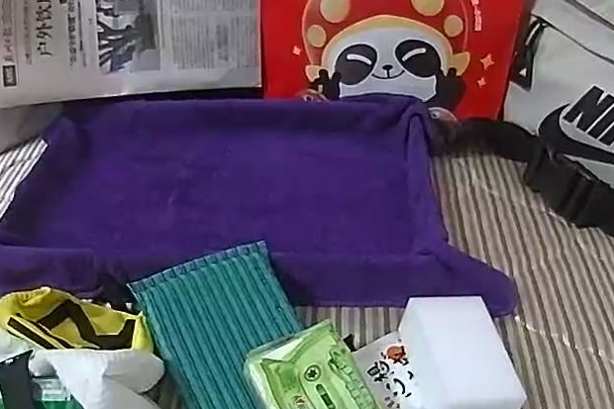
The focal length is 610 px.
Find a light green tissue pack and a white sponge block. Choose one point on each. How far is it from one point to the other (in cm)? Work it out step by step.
Light green tissue pack: at (328, 394), depth ≈ 31.8 cm
White sponge block: at (461, 359), depth ≈ 34.4 cm
Difference across the image ≈ 7.6 cm
Depth difference = 34.4 - 31.8 = 2.6 cm
Distance = √(difference across the image² + depth difference²) = √(7.6² + 2.6²) = 8.0 cm
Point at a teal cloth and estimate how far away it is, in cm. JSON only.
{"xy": [219, 345], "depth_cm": 34.0}
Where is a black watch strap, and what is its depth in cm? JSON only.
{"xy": [21, 404], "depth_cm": 29.9}
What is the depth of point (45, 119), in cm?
54.2
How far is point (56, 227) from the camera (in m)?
0.444
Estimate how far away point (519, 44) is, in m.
0.511
